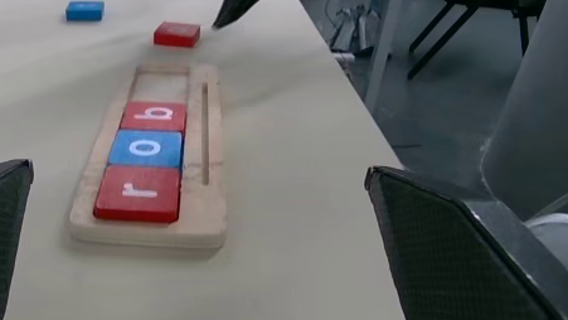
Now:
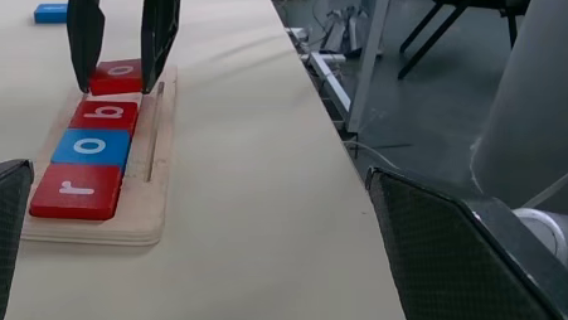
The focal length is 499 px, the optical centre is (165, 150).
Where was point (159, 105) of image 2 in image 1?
[205, 106]
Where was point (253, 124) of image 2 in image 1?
[298, 126]
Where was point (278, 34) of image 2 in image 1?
[310, 32]
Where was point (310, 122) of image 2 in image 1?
[353, 126]
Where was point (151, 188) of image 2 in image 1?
[211, 191]
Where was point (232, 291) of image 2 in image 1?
[299, 296]
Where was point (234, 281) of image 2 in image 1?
[300, 285]
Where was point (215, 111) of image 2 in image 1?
[259, 113]
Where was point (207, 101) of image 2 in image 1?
[249, 103]
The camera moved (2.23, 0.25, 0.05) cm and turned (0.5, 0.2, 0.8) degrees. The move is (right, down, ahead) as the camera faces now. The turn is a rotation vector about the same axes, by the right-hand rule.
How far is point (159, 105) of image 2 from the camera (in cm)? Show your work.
In image 1: (205, 106)
Lens distortion: small
With the camera's turn undone = (205, 106) rotated by (-0.5, -0.2, -0.8) degrees = (203, 110)
Shift in x = 203 - 159 = 44 px
Pixels from centre = 203 - 165 = 38 px
Depth = (focal length * move right - pixels from centre * move ahead) / shift = (499 * 2.23 - 38 * 0.05) / 44 = (1112.77 - 1.9) / 44 = 1110.87 / 44 = 25.2 cm
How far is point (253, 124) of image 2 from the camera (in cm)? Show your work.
In image 1: (298, 126)
Lens distortion: small
With the camera's turn undone = (298, 126) rotated by (-0.5, -0.2, -0.8) degrees = (296, 129)
Shift in x = 296 - 253 = 43 px
Pixels from centre = 296 - 165 = 131 px
Depth = (focal length * move right - pixels from centre * move ahead) / shift = (499 * 2.23 - 131 * 0.05) / 43 = (1112.77 - 6.55) / 43 = 1106.22 / 43 = 25.7 cm
